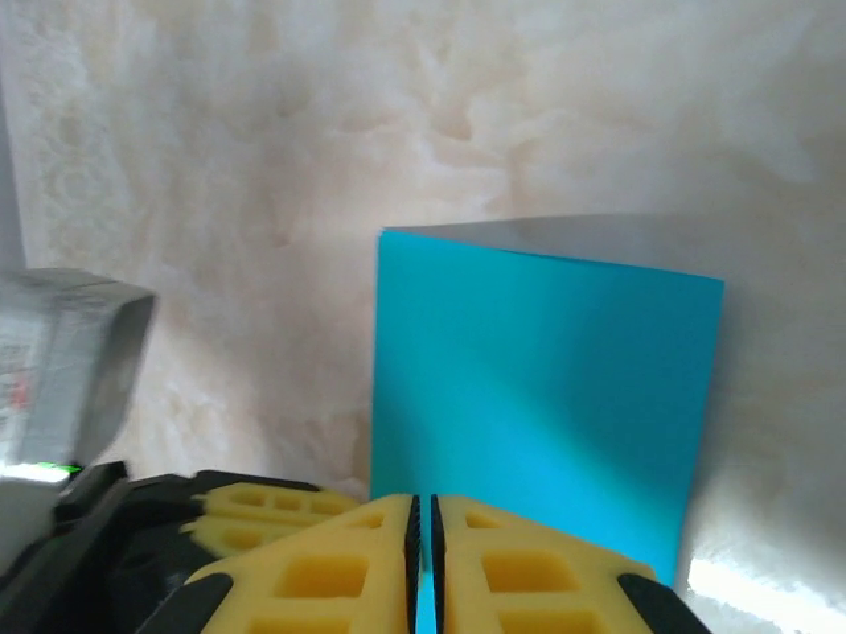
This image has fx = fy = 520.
Query: Needed: the hand-frame displacement taking the fingertips to the paper seen at x=542, y=396. (in cm) Number only. Count left and down and forward as positive.
Result: [-3, -1, 3]
